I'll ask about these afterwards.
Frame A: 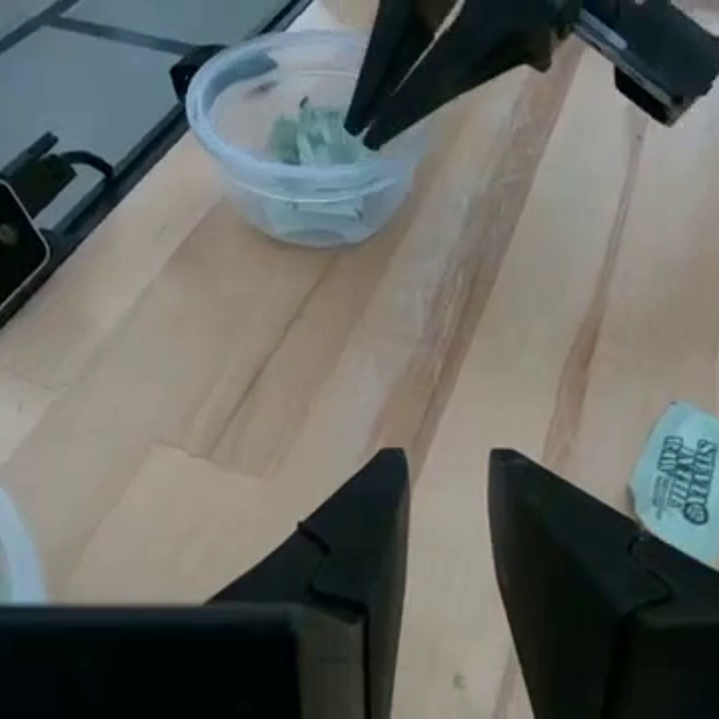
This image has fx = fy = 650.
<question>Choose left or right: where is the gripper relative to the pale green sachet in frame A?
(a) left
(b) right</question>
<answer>a</answer>
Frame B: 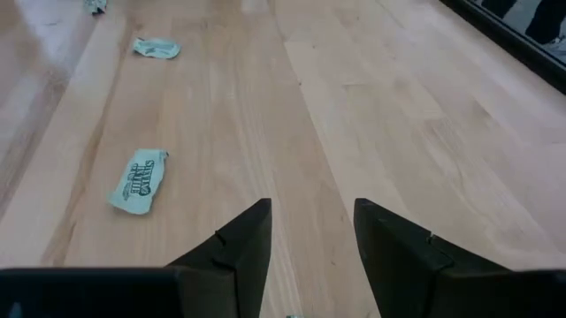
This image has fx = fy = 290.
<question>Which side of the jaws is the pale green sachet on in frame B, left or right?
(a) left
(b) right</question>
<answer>a</answer>
